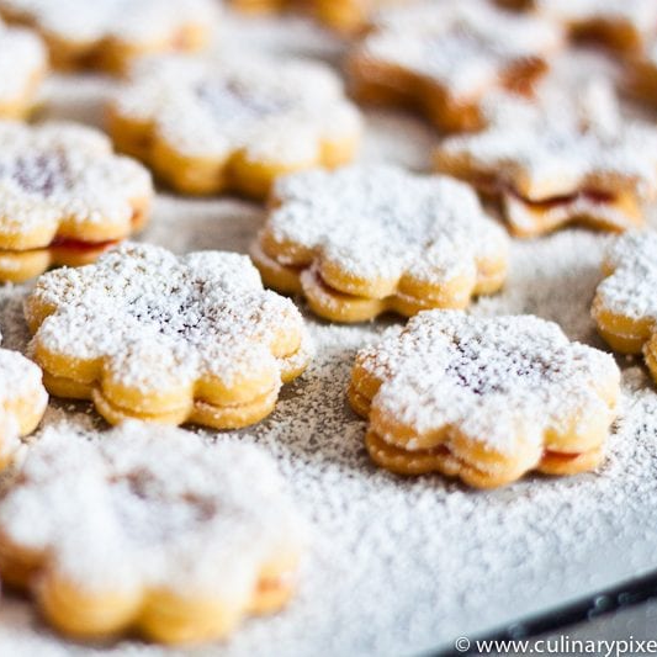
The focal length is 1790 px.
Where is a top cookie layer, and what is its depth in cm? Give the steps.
Pixel: (239, 106)
Opposite edges: (116, 96), (358, 118)
Size in pixels = √((358 − 116)² + (118 − 96)²) = 243 px
Real size ≈ 4.6 cm
Distance = focal length × real size / size in pixels = 1790 × 4.6 / 243 = 33.9 cm
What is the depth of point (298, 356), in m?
0.28
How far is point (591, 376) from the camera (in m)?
0.27
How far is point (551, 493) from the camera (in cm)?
26.6
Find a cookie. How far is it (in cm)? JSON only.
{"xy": [148, 534], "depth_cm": 24.2}
